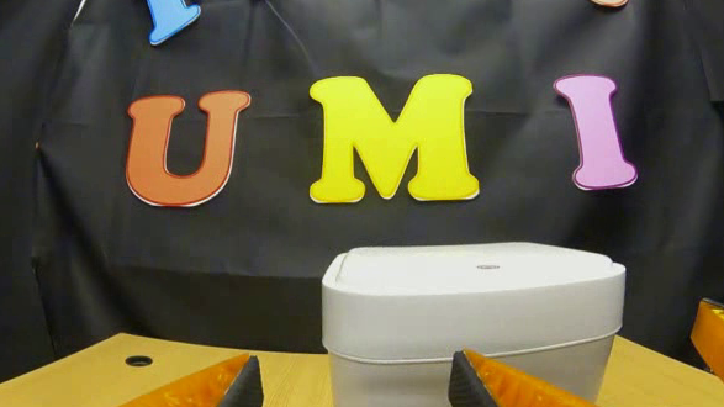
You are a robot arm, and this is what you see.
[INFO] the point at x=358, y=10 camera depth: 80 cm
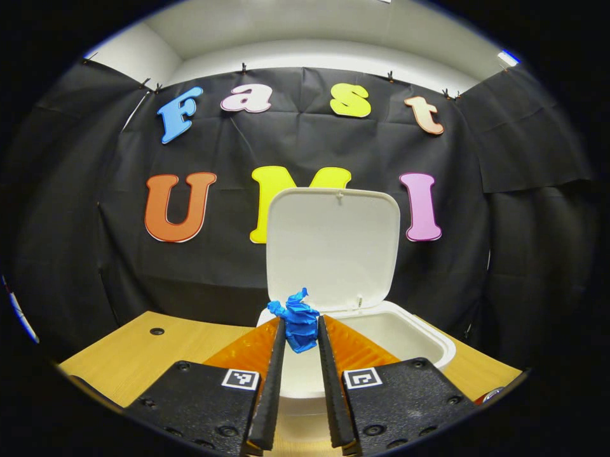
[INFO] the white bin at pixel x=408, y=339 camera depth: 19 cm
